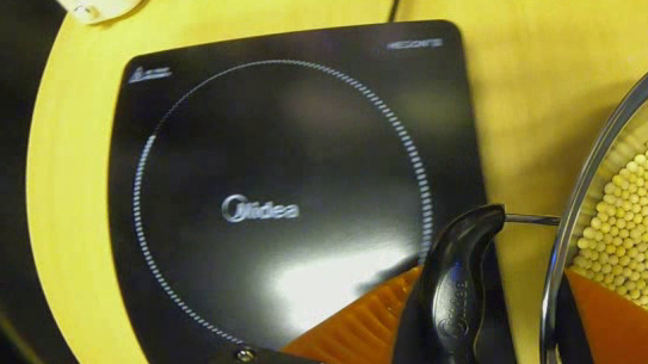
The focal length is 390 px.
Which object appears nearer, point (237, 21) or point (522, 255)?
point (522, 255)

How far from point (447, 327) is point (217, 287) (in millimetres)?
155

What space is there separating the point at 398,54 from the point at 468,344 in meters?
0.193

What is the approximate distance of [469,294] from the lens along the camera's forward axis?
0.130m

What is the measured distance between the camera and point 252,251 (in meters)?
0.230

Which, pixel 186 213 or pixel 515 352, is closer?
pixel 515 352

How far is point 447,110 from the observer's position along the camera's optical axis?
0.711ft

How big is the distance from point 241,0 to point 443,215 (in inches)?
11.29

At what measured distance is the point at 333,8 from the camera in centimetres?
30.4

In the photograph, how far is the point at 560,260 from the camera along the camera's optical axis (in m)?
0.113

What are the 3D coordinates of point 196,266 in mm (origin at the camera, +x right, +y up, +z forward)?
(-89, -63, 238)

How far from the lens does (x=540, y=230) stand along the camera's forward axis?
226 mm

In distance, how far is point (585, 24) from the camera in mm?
245

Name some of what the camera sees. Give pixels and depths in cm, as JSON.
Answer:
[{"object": "cooktop", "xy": [209, 157], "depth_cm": 24.6}]

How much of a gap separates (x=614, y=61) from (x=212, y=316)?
38.0 cm

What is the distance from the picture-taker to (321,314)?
0.214 m

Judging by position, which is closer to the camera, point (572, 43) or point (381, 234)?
point (381, 234)

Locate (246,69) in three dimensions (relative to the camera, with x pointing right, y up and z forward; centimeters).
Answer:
(-5.8, 8.1, 25.1)
